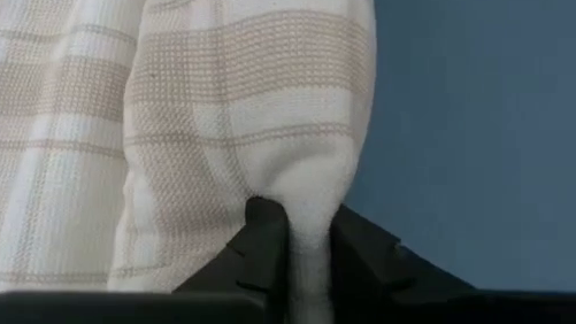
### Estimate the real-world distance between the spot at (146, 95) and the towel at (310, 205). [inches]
2.5 inches

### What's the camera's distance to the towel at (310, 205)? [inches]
3.7 inches

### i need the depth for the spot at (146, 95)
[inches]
4.6 inches

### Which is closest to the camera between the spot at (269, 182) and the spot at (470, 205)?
the spot at (269, 182)

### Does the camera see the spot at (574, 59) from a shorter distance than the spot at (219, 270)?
no

